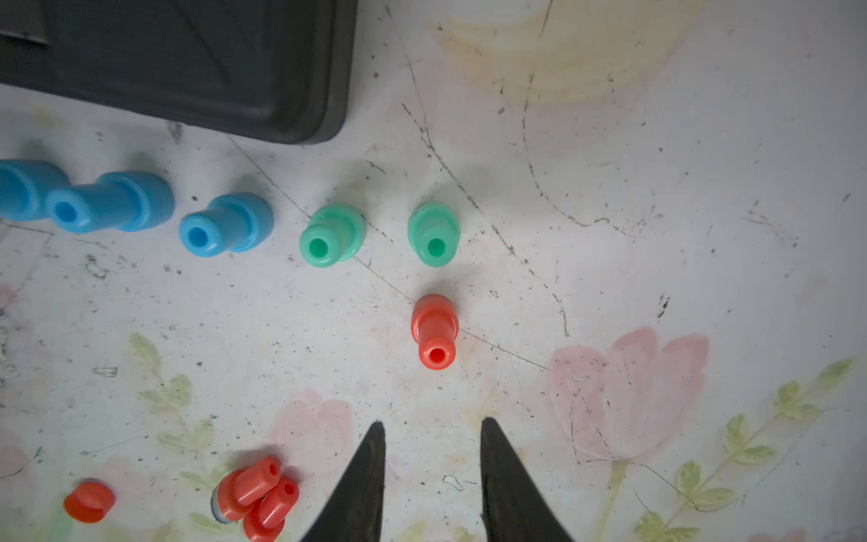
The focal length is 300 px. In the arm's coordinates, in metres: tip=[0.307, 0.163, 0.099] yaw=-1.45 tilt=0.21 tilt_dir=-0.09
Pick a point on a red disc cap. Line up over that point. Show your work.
Red disc cap: at (88, 503)
Going straight down, the gripper lands at: (426, 354)
Error right in the image ≈ -0.232 m
Error up in the image ≈ -0.130 m
Image right, in the arm's axes = (cos(yaw), sin(yaw)) = (cos(-1.45), sin(-1.45)) = (0.121, -0.993)
Image up, in the arm's axes = (-sin(yaw), cos(yaw)) = (0.993, 0.121)
Move = error right × image right + error up × image up = -0.232 × (0.121, -0.993) + (-0.130) × (0.993, 0.121) = (-0.157, 0.215) m
New position = tip + move = (0.307, 0.163) + (-0.157, 0.215) = (0.150, 0.378) m
Distance to move = √((-0.157)² + 0.215²) = 0.266 m
Lined up to begin with (within 0.02 m)? 0.266 ≥ 0.02, so no
